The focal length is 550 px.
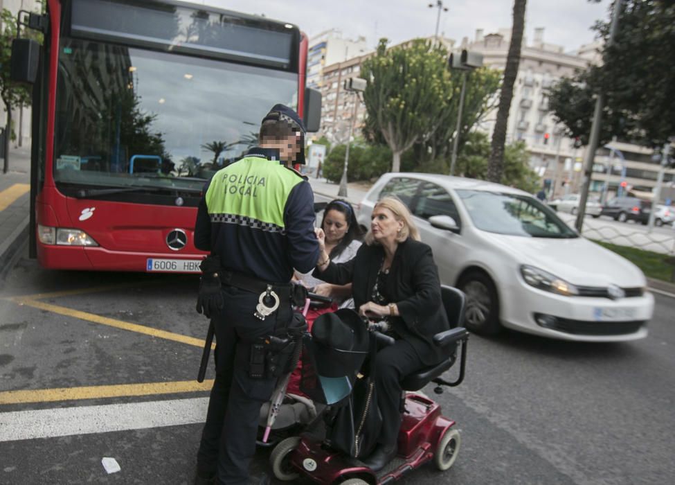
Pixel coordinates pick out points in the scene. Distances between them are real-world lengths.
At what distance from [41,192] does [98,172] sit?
1.91ft

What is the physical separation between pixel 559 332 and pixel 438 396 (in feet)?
5.71

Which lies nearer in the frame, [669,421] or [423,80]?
[669,421]

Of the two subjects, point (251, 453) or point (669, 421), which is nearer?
point (251, 453)

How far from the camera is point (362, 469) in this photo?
254 cm

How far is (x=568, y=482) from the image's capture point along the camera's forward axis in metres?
3.13

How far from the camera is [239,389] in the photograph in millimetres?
2455

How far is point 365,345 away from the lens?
255cm

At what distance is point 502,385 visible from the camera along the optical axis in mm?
4527

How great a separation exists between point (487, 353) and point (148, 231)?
3.57 metres

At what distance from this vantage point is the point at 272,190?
7.68ft

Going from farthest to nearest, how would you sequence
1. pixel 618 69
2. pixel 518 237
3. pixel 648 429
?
1. pixel 618 69
2. pixel 518 237
3. pixel 648 429

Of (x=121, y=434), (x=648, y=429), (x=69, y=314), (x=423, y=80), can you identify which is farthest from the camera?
(x=423, y=80)

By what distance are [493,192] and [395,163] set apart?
3622 centimetres

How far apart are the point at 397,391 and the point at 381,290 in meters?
0.61

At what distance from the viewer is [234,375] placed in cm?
248

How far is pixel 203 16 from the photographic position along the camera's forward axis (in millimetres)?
5793

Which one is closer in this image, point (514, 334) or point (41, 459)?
point (41, 459)

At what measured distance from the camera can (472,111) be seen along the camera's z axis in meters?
40.5

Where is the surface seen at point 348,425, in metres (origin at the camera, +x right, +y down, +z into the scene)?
(0.05, 0.86, 2.61)

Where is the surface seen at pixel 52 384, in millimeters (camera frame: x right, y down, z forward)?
(-1906, 950, 3689)

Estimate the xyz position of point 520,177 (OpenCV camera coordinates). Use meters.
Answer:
(13.18, -4.67, 39.81)

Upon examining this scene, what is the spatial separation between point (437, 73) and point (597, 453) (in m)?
38.4
